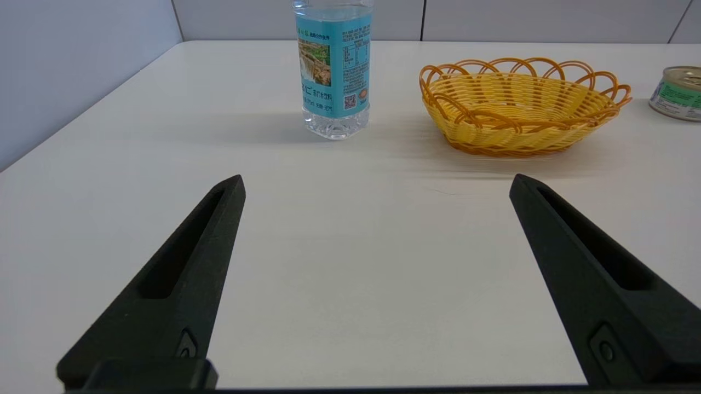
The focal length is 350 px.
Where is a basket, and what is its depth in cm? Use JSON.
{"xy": [519, 104], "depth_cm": 36.3}
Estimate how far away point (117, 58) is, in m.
0.453
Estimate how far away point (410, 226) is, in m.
0.253
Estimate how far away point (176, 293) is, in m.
0.073
